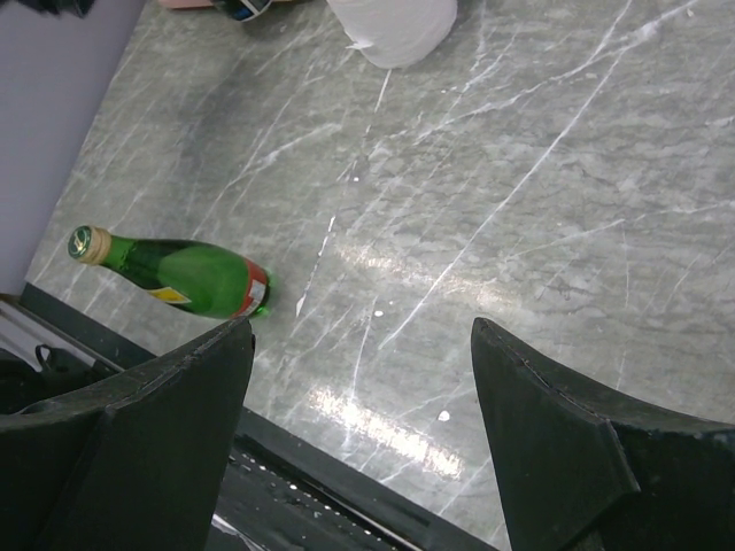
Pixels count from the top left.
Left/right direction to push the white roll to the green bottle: left.
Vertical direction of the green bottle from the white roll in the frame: down
